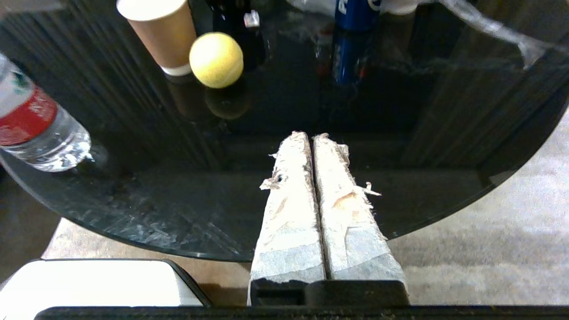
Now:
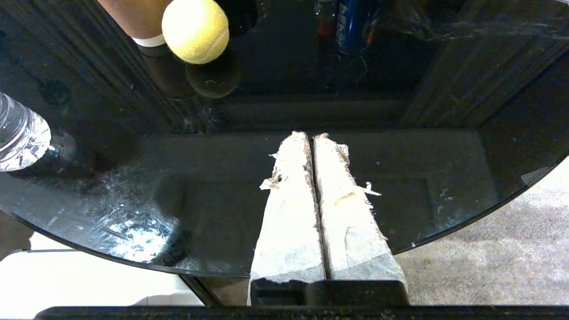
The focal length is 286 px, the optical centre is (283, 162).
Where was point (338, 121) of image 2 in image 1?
[333, 134]
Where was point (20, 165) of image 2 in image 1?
[63, 167]
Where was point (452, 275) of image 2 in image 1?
[452, 299]
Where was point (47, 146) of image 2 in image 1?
[86, 154]
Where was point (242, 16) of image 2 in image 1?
[254, 52]
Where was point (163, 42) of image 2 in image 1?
[187, 72]
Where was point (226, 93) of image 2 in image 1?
[239, 112]
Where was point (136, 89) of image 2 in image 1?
[163, 108]
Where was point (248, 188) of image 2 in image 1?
[256, 188]
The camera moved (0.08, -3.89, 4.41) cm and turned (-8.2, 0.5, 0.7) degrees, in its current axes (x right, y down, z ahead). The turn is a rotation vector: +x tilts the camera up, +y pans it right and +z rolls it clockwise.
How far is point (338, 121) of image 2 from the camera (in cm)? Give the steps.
In image 1: (333, 134)
Lens distortion: small
Corrected for the turn = (333, 134) rotated by (8.2, -0.5, -0.7) degrees = (331, 91)
Disparity in y = 91 − 121 = -30 px
Pixels from centre = 91 − 162 = -71 px
Depth = (focal length × move down − pixels from centre × move ahead) ÷ disparity = (286 × (-3.89) − (-71) × 4.41) ÷ (-30) = (-1112.54 − (-313.11)) ÷ (-30) = -799.43 ÷ (-30) = 26.6 cm
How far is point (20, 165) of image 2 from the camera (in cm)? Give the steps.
In image 1: (63, 167)
Lens distortion: small
Corrected for the turn = (63, 167) rotated by (8.2, -0.5, -0.7) degrees = (57, 129)
Disparity in x = 57 − 20 = 37 px
Pixels from centre = 57 − 283 = -226 px
Depth = (focal length × move right − pixels from centre × move ahead) ÷ disparity = (286 × 0.08 − (-226) × 4.41) ÷ 37 = (22.88 − (-996.66)) ÷ 37 = 1019.54 ÷ 37 = 27.6 cm
